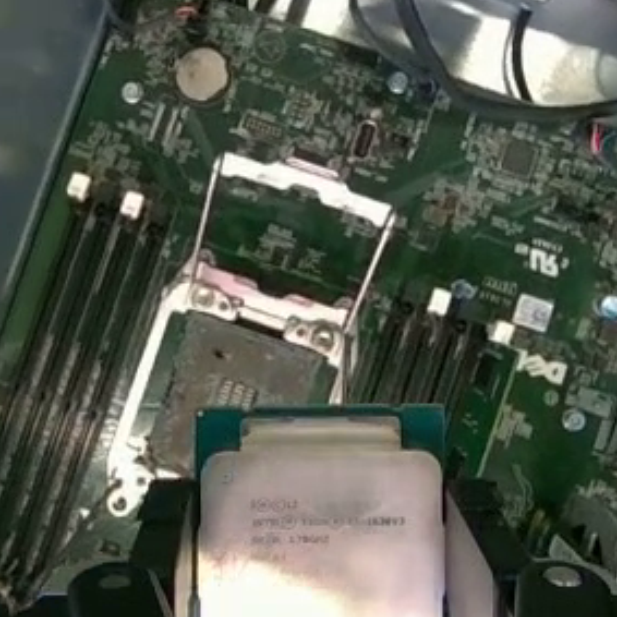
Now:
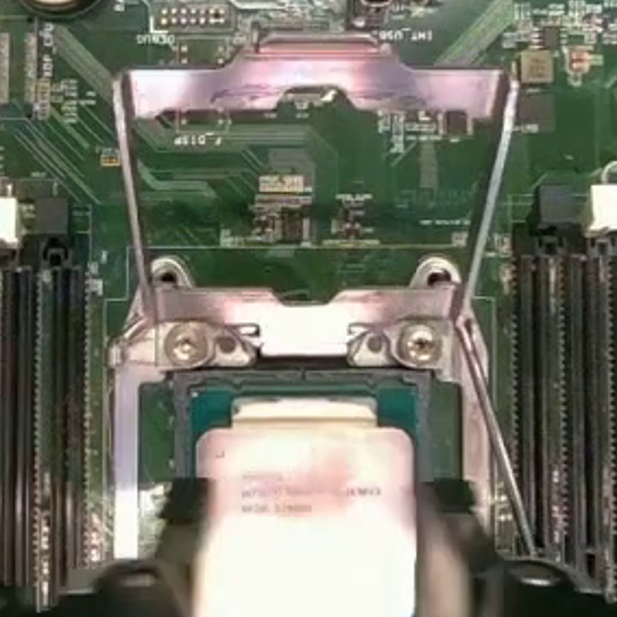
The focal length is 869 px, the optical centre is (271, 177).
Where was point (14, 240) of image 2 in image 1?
[134, 216]
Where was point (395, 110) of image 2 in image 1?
[352, 213]
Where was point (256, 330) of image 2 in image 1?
[241, 302]
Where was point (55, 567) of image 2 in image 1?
[96, 390]
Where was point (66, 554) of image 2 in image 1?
[104, 386]
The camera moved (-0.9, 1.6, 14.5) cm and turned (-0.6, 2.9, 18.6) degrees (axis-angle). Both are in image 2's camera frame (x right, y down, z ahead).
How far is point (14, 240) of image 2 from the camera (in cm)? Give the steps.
Same point in image 1: (134, 216)
Lens distortion: small
Corrected for the turn = (134, 216) rotated by (0.6, -2.9, -18.6) degrees = (108, 256)
Disparity in x = 108 − 14 = 94 px
Pixels from centre = 108 − 271 = -163 px
Depth = (focal length × move right − pixels from centre × move ahead) / disparity = (869 × (-0.9) − (-163) × 14.5) / 94 = (-782.1 − (-2363.5)) / 94 = 1581.4 / 94 = 16.8 cm
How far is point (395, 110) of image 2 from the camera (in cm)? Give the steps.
Same point in image 1: (352, 213)
Lens distortion: small
Corrected for the turn = (352, 213) rotated by (0.6, -2.9, -18.6) degrees = (314, 183)
Disparity in x = 314 − 395 = -81 px
Pixels from centre = 314 − 271 = 43 px
Depth = (focal length × move right − pixels from centre × move ahead) / disparity = (869 × (-0.9) − 43 × 14.5) / (-81) = (-782.1 − 623.5) / (-81) = -1405.6 / (-81) = 17.4 cm
